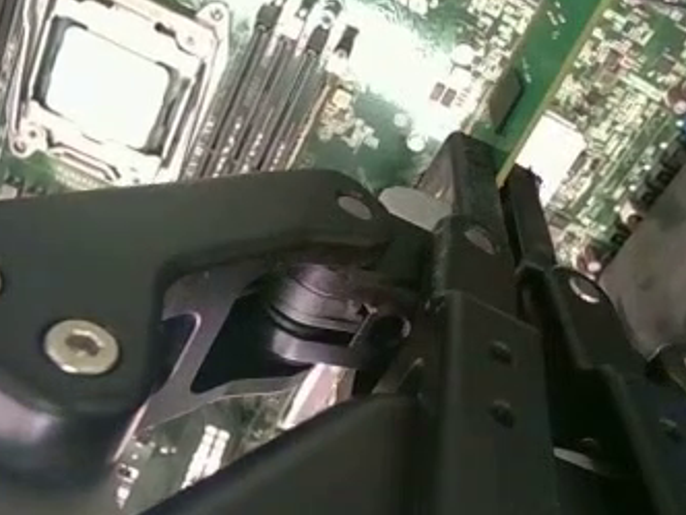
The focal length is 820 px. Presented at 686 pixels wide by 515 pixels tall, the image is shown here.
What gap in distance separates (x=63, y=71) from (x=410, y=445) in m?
0.29

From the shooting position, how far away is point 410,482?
3.02 inches

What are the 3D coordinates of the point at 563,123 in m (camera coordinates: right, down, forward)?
(0.088, -0.054, 0.318)

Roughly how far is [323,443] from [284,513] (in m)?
0.01

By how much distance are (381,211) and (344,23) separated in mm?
217

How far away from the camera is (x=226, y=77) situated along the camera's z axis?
0.34 m

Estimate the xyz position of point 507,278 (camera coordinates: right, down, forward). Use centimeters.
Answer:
(2.3, 0.3, 11.5)

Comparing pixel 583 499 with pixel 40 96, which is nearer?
pixel 583 499

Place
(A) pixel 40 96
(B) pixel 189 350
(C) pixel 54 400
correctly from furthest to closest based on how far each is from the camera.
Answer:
(A) pixel 40 96
(B) pixel 189 350
(C) pixel 54 400

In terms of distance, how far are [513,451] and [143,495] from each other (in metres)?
0.35

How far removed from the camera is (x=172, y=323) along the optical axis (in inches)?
3.86

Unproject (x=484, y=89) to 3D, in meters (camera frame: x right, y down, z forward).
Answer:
(0.057, -0.067, 0.323)

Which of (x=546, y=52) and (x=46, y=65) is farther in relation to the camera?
(x=46, y=65)

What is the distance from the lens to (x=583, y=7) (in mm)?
146

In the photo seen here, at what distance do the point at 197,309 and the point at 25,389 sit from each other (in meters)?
0.03

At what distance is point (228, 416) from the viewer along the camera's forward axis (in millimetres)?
426

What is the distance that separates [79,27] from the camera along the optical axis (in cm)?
32.6

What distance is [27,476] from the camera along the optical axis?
2.84 inches

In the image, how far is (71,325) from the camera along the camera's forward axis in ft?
0.25

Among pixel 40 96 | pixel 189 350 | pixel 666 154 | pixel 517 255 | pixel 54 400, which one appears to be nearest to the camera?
pixel 54 400

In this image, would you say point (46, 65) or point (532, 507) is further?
point (46, 65)

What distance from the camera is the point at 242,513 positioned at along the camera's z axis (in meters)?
0.07
